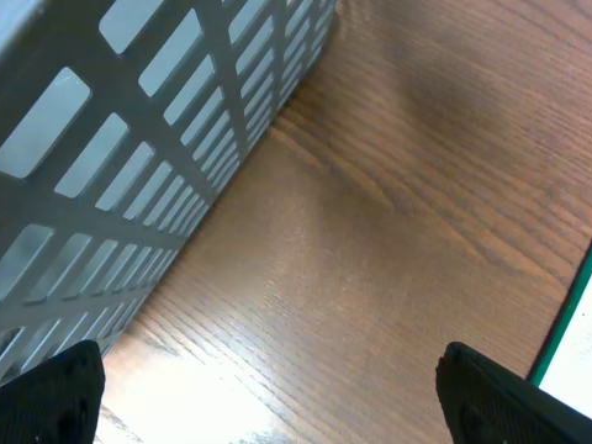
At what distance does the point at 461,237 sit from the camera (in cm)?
31.1

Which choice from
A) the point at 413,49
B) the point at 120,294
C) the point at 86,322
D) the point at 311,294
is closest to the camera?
the point at 86,322

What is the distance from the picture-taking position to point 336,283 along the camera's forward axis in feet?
1.001

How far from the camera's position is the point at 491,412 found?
77 millimetres

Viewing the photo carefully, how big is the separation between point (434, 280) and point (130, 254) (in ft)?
0.719

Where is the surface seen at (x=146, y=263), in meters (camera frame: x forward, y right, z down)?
(0.223, -0.086, 0.024)

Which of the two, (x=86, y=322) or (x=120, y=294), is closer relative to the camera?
(x=86, y=322)

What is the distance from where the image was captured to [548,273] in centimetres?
30.7

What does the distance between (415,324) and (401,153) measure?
131 millimetres

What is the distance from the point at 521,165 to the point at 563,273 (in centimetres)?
8.5

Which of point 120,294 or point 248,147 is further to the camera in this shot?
point 248,147

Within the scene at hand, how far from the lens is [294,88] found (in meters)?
0.299

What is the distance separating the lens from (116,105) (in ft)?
0.341

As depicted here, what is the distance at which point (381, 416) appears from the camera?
290mm

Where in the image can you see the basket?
(116,147)

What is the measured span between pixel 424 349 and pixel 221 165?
197 millimetres

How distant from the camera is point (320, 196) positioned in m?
0.316

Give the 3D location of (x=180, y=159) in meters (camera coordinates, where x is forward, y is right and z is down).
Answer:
(0.169, -0.050, -0.027)
